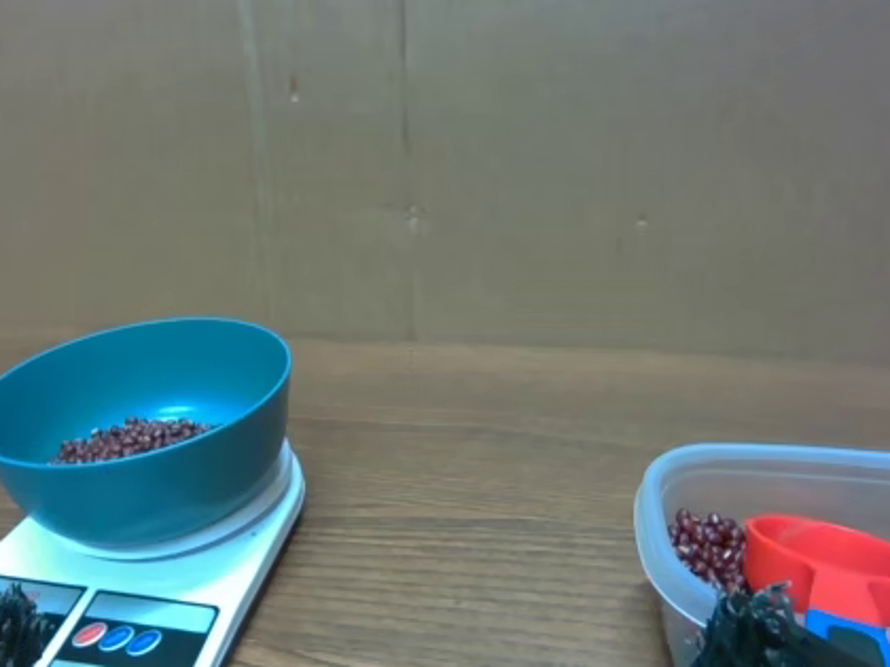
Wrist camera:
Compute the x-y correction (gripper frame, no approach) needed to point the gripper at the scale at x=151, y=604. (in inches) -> 4.2 in to the left; 6.5 in down
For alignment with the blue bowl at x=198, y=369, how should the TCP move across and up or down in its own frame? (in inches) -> 4.6 in to the left; 4.3 in down
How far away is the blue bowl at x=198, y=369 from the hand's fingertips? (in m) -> 0.371 m
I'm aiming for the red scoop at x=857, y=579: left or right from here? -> right
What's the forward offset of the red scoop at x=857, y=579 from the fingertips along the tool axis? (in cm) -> 12.1 cm
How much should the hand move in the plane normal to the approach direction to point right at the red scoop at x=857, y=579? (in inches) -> 6.8 in to the right; 3.7 in down
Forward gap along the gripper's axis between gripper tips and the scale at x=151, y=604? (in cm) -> 18.2 cm
